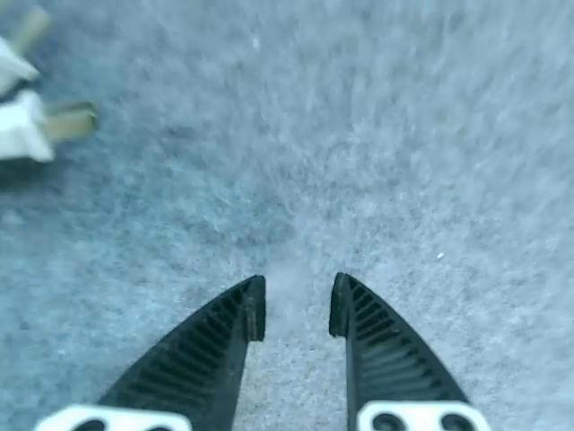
Q1. Who's farther from the camera here, the point at column 370, row 391 or the point at column 26, row 215?
A1. point at column 26, row 215

Q2. Who's farther from the camera here, the point at column 181, row 386 or the point at column 224, row 151?
A2. point at column 224, row 151

Q3. Who's farther from the camera here, the point at column 463, row 138 or the point at column 463, row 408?
A3. point at column 463, row 138

Q4. I'd like the distance from the camera to the point at column 261, row 145. In centimeters, please. Just the number.
A4. 13.6

Q5. Distance between the point at column 261, row 145 and the point at column 181, row 386 please
In centimeters, please. Just the number.
A5. 8.0

Q6. Estimate how far the point at column 463, row 138 lies from the point at column 370, row 391 in the physical scene. In centimeters, please. Just the number.
A6. 9.8

Q7. Not the pixel distance, the real one: how far is the point at column 463, row 408 from the point at column 26, row 215, in centimeters? Just the number.
A7. 13.6

